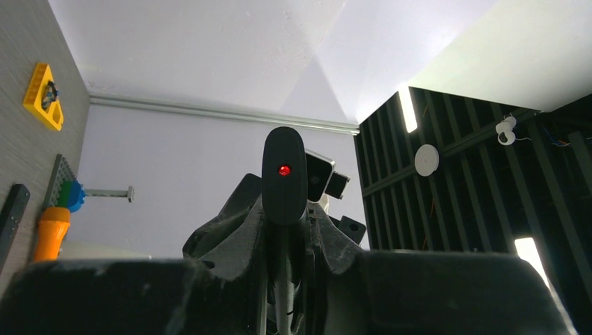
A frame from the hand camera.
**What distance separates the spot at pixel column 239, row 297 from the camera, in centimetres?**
5.0cm

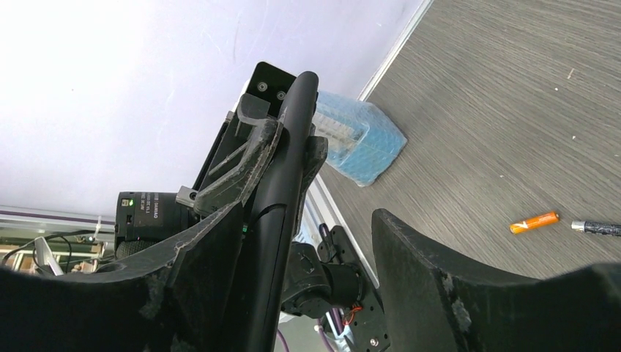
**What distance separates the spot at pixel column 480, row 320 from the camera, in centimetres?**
5.5cm

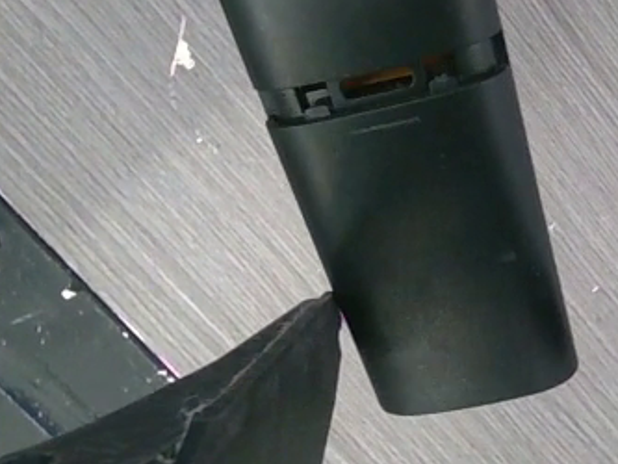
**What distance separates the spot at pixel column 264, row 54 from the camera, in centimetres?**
12.4cm

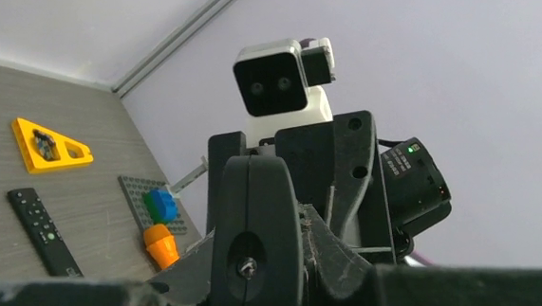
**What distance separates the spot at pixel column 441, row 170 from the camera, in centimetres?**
78.9cm

